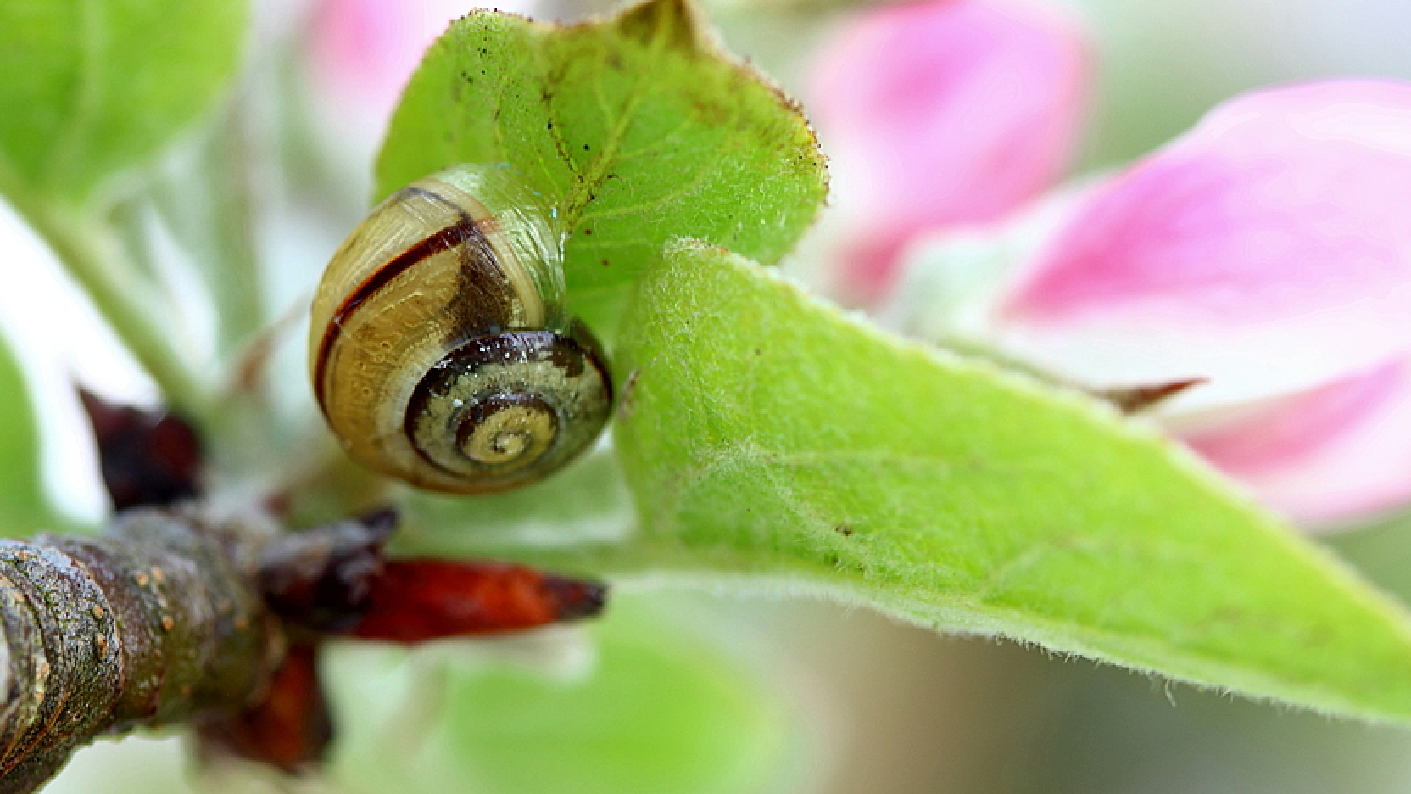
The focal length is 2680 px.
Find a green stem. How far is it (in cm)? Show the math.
Location: (122, 306)
Endpoints: (11, 190), (207, 416)
Size in the image = √((207 − 11)² + (416 − 190)²) = 299 px
True size ≈ 1.4 cm
Depth = focal length × true size / size in the image = 2680 × 1.4 / 299 = 12.5 cm
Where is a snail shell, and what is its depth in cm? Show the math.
Location: (455, 338)
Endpoints: (414, 185), (496, 487)
Size in the image = √((496 − 414)² + (487 − 185)²) = 313 px
True size ≈ 1.2 cm
Depth = focal length × true size / size in the image = 2680 × 1.2 / 313 = 10.3 cm
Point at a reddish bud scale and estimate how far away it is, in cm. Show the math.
Location: (468, 599)
Endpoints: (370, 606), (604, 592)
Size in the image = √((604 − 370)² + (606 − 592)²) = 234 px
True size ≈ 1.0 cm
Depth = focal length × true size / size in the image = 2680 × 1.0 / 234 = 11.5 cm
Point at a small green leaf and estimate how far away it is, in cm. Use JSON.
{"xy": [992, 509], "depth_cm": 9.9}
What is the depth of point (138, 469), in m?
0.129
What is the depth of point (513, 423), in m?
0.105
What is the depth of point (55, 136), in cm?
12.3
